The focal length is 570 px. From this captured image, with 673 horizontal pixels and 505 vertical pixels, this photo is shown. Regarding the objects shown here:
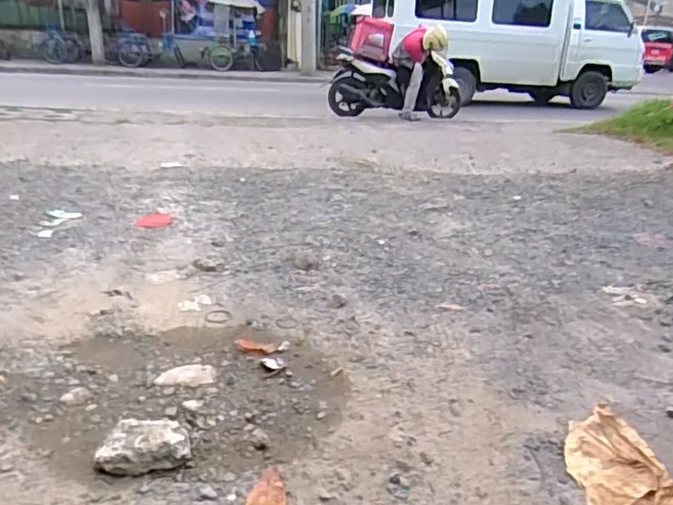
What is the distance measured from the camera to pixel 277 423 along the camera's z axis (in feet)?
4.655

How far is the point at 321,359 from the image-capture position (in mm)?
1721

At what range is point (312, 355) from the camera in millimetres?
1737

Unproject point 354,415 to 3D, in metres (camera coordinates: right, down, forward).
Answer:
(0.046, 0.417, 1.464)

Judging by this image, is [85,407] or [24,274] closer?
[85,407]

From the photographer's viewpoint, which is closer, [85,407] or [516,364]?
[85,407]

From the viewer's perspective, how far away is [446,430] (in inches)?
55.40

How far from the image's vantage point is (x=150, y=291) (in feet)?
7.036

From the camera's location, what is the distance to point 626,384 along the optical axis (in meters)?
1.657

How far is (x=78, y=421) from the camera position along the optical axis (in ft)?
4.565

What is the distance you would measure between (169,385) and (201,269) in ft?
2.955

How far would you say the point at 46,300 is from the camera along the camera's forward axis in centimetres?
203.9

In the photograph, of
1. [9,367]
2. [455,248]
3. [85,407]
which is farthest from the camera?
[455,248]

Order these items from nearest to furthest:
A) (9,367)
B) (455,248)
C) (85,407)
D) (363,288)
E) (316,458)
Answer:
(316,458) < (85,407) < (9,367) < (363,288) < (455,248)

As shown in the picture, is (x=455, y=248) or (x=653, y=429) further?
(x=455, y=248)

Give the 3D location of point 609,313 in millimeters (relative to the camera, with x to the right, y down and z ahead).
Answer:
(1040, 231, 2175)

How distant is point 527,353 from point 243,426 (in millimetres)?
897

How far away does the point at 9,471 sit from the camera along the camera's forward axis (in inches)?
48.06

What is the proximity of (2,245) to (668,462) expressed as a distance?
2647 millimetres

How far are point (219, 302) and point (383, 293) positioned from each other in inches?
24.55

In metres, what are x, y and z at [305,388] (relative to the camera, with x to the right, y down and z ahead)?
(-0.086, 0.375, 1.570)

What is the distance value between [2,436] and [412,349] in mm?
1132

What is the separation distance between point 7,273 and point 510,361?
192.0 cm
